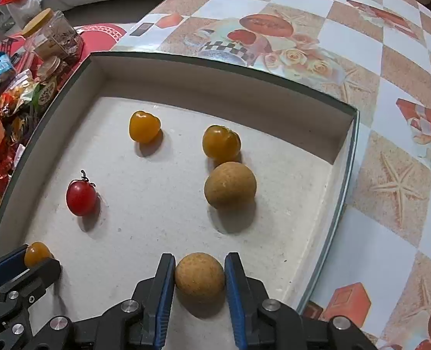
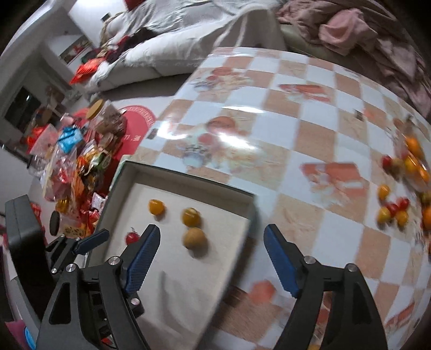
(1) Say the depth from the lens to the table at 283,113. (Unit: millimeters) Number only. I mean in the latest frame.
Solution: 230
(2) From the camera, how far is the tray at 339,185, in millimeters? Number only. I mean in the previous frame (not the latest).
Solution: 107
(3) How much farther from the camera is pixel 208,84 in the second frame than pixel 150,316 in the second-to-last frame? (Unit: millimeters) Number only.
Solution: 240
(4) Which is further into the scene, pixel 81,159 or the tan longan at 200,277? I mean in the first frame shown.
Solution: pixel 81,159
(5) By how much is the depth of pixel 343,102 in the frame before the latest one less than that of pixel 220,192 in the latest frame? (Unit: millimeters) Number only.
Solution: 84
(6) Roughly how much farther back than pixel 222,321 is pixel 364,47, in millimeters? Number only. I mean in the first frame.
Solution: 60
